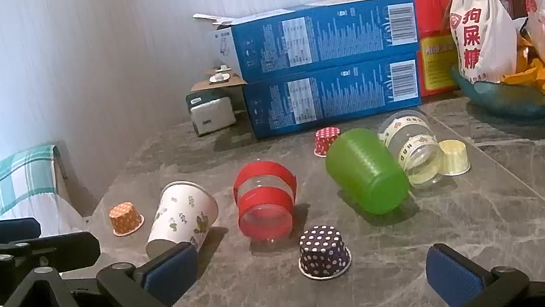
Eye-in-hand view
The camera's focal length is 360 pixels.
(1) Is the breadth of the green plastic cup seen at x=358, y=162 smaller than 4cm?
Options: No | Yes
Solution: No
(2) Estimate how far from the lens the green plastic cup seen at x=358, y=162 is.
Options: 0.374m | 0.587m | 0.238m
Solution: 0.374m
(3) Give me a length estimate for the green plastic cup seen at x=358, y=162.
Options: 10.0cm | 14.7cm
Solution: 10.0cm
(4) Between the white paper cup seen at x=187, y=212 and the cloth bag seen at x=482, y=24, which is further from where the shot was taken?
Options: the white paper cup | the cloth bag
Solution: the cloth bag
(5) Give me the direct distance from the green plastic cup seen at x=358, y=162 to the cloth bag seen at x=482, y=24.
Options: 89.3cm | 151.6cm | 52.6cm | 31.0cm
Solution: 31.0cm
